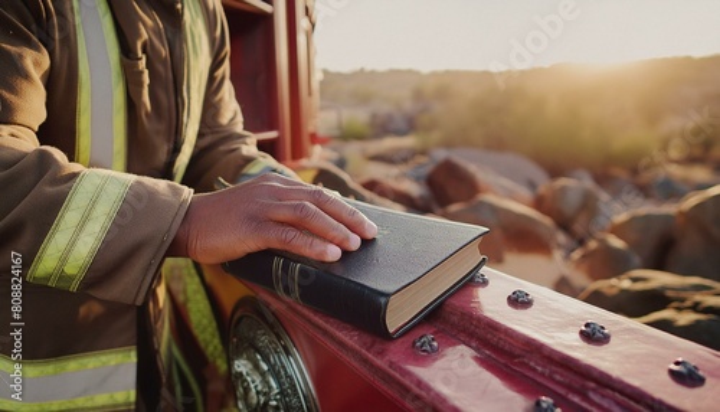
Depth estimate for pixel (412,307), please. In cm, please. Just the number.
56.8
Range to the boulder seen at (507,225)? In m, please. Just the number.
2.973
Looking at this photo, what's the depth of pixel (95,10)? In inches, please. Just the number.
28.5
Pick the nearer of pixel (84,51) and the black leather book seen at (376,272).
black leather book seen at (376,272)
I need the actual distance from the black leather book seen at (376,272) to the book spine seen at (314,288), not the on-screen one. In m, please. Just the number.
0.061
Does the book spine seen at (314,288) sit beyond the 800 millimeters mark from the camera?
no
